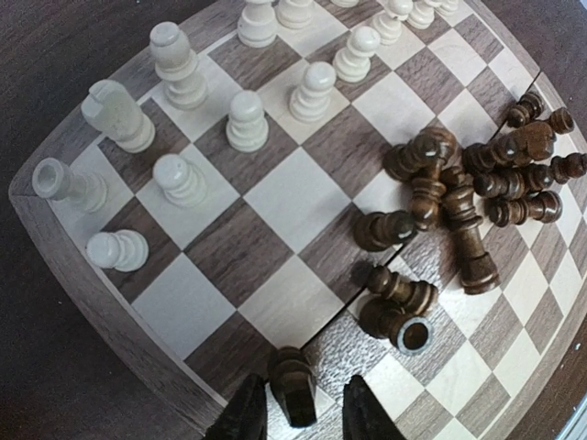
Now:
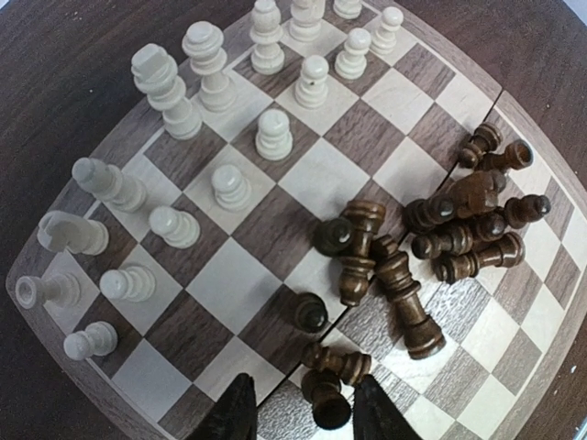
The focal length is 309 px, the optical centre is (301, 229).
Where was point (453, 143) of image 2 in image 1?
[502, 104]
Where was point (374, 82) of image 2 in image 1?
[438, 36]
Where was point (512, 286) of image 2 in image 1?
[544, 244]
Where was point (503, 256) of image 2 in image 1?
[546, 209]
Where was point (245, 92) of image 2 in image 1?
[320, 17]
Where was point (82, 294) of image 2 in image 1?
[108, 199]
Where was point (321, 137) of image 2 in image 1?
[393, 70]
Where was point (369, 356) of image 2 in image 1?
[434, 286]
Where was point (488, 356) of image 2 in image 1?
[523, 308]
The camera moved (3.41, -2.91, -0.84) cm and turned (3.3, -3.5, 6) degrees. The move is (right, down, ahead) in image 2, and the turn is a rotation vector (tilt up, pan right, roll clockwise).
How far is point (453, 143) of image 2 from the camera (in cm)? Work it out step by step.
Same point in image 1: (502, 104)
Lens distortion: too large to triangulate
Estimated depth ≈ 14.4 cm
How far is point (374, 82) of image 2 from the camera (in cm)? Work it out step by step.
Same point in image 1: (438, 36)
Lens distortion: too large to triangulate
Estimated depth ≈ 14.5 cm
